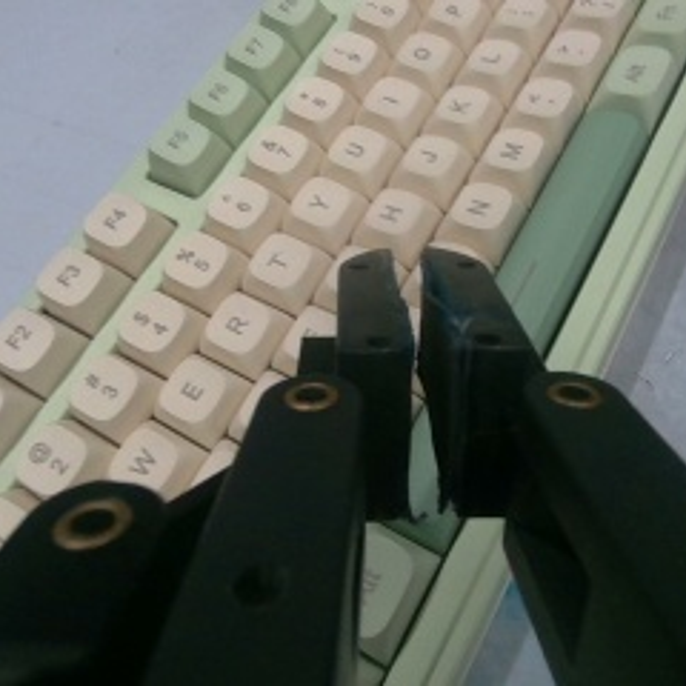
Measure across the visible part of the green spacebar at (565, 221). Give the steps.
True size ≈ 1.7 cm
Opposite edges: (535, 206), (601, 239)
Size in pixels = √((601 - 535)² + (239 - 206)²) = 74 px
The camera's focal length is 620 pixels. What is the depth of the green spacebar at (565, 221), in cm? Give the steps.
Depth = focal length × true size / size in pixels = 620 × 1.7 / 74 = 14.2 cm
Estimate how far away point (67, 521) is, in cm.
6.1
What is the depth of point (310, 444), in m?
0.069
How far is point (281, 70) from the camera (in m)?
0.181
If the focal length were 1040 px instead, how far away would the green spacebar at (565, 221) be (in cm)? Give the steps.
Depth = focal length × true size / size in pixels = 1040 × 1.7 / 74 = 23.9 cm
